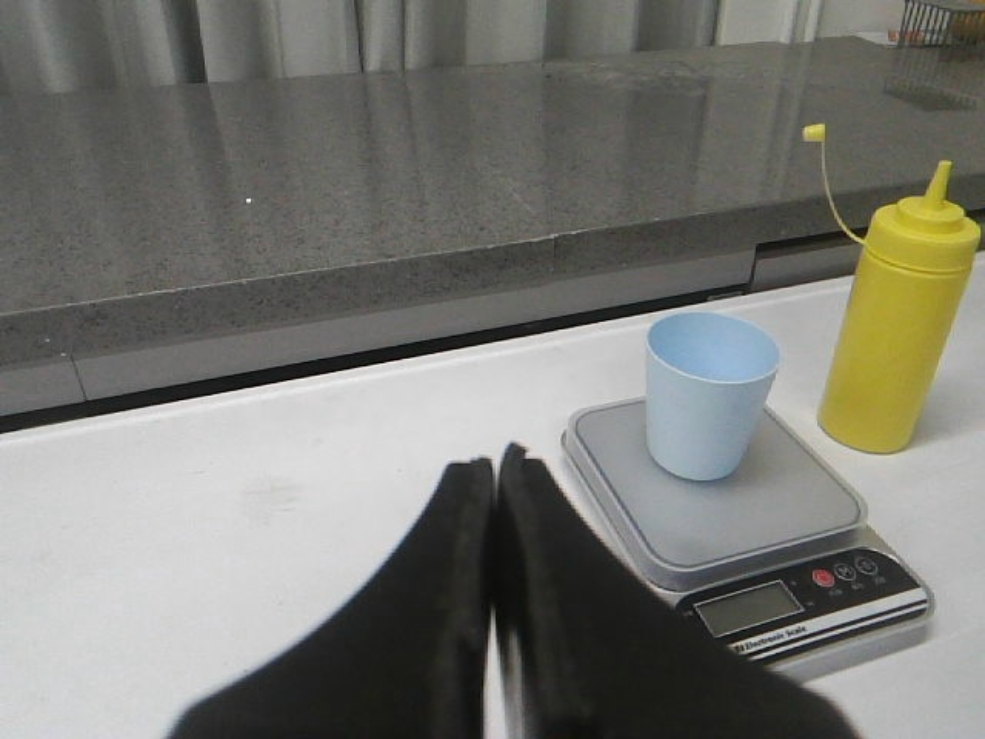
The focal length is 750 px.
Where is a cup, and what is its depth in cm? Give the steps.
Position in the image: (713, 362)
Endpoints: (712, 313), (712, 479)
Size in pixels = 479 − 313 = 166 px
Real size ≈ 10.1 cm
Distance from the camera = focal length × real size ÷ size in pixels = 750 × 10.1 ÷ 166 = 45.6 cm
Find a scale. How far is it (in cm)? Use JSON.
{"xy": [767, 555], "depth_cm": 41.8}
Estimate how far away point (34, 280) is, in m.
0.552
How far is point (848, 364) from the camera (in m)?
0.516
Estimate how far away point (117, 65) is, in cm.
104.9
